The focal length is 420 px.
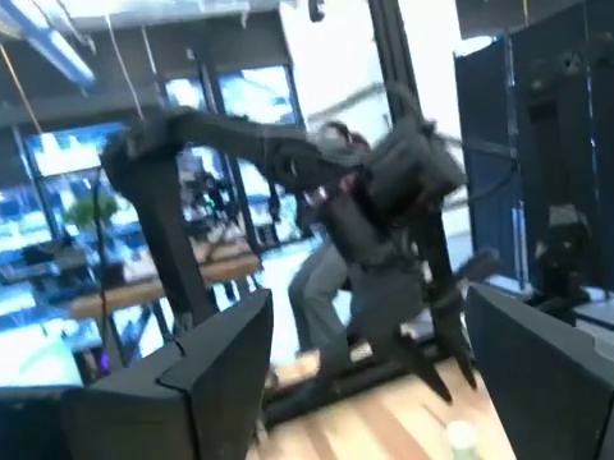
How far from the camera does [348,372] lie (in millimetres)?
633

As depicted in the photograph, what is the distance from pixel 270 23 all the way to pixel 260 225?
2.542 metres

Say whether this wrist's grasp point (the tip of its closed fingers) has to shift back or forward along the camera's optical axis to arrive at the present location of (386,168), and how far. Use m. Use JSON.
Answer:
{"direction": "forward", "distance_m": 0.233}

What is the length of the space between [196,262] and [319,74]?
12.393 feet

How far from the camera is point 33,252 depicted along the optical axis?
364.0 centimetres

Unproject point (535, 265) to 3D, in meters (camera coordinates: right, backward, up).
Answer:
(0.413, -0.723, -0.064)

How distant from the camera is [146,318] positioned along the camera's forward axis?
278.8 cm

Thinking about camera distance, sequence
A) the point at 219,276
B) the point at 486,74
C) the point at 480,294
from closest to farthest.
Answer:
the point at 480,294 < the point at 219,276 < the point at 486,74

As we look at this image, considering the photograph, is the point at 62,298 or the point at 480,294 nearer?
the point at 480,294

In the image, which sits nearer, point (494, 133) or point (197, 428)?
point (197, 428)

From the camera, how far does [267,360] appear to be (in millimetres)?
98

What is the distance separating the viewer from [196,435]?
0.062 m

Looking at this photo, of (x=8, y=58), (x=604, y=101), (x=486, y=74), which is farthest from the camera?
(x=8, y=58)

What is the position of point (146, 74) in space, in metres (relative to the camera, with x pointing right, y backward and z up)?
(-1.465, -3.879, 1.424)

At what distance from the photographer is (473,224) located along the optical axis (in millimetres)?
3485

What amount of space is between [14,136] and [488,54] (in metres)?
3.851

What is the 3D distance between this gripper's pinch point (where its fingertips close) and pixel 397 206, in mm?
251

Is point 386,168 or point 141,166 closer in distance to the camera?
point 386,168

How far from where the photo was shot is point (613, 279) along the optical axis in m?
2.388

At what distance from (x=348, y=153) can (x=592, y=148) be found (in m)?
2.573

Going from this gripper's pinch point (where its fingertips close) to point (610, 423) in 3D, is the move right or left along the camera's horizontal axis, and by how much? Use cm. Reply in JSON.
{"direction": "right", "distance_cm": 2.7}

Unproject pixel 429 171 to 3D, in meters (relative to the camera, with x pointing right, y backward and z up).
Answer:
(0.097, -0.325, 0.046)

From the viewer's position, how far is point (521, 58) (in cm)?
264.3

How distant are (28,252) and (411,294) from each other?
4.103 metres

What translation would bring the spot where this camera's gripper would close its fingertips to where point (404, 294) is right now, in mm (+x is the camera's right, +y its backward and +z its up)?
(66, -235, -34)

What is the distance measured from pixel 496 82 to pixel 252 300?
10.758ft

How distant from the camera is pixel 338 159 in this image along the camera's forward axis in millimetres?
359
